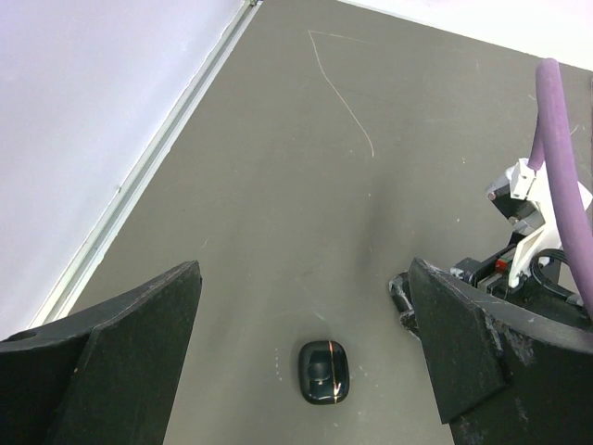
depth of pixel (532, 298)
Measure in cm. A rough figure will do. 24 centimeters.
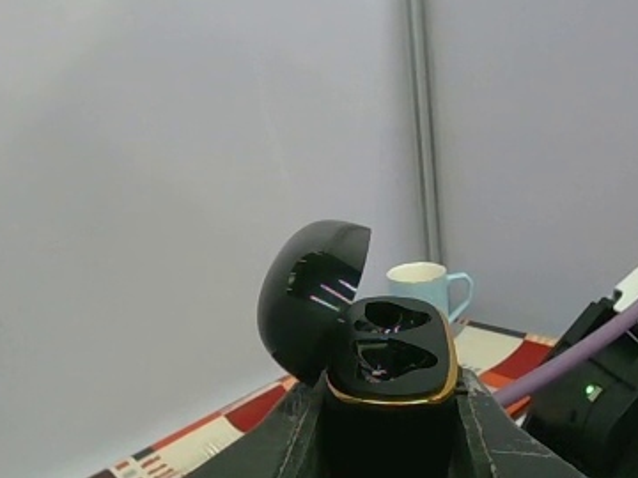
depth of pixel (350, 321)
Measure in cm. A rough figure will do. 13 centimeters.
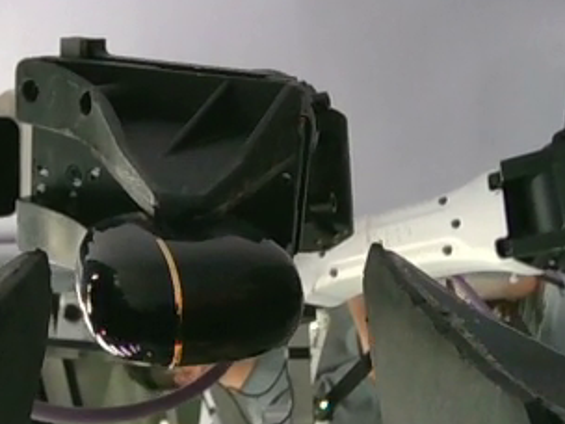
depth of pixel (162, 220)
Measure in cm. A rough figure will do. 16 centimeters.
